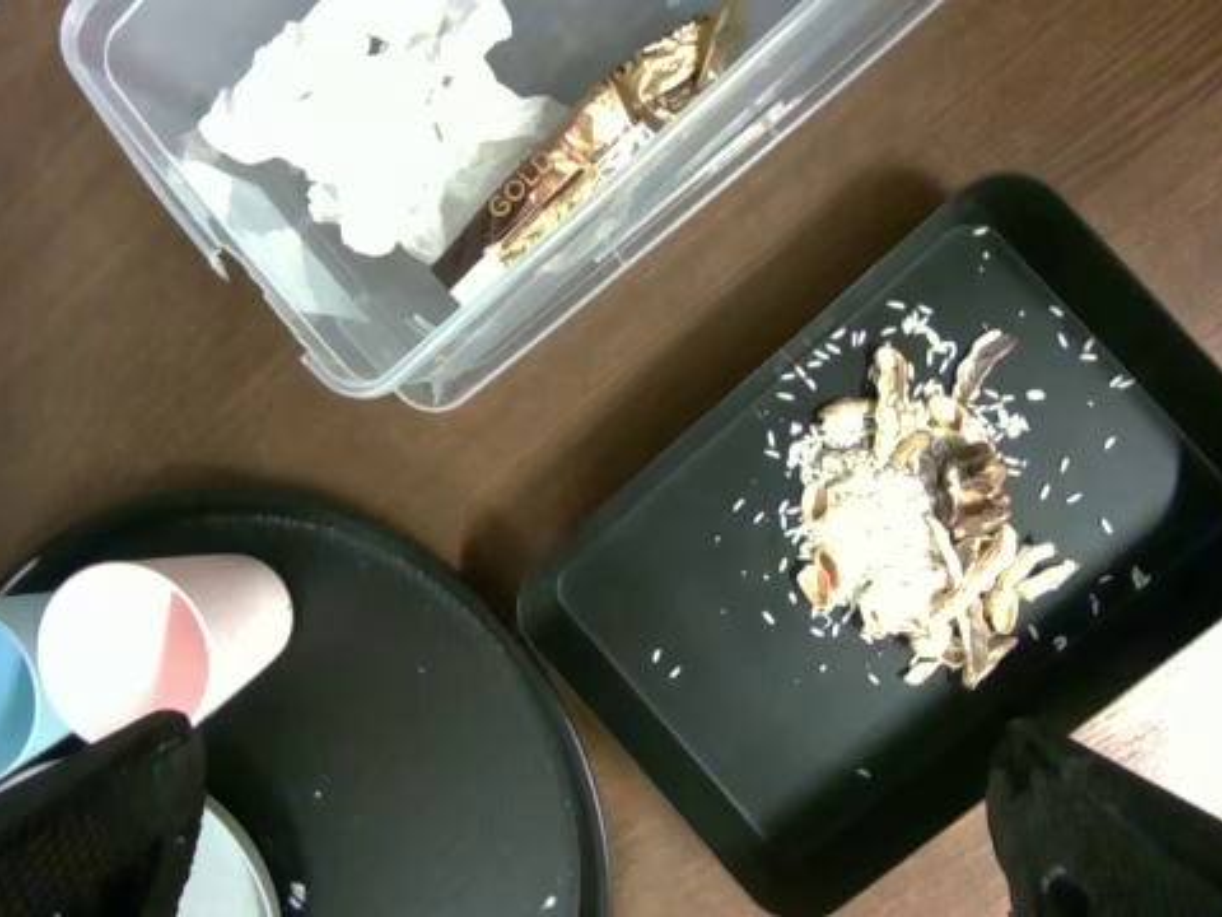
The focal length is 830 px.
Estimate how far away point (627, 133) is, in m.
0.340
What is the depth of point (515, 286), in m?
0.297
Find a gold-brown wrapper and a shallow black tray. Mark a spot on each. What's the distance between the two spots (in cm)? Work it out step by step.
Gold-brown wrapper: at (653, 87), depth ≈ 33.7 cm
Shallow black tray: at (815, 762), depth ≈ 36.8 cm
Offset across the image ≈ 29.7 cm
Depth offset = 36.8 - 33.7 = 3.1 cm
Straight-line distance = sqrt(offset across the image^2 + depth offset^2) = sqrt(29.7^2 + 3.1^2) = 29.9 cm
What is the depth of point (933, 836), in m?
0.323
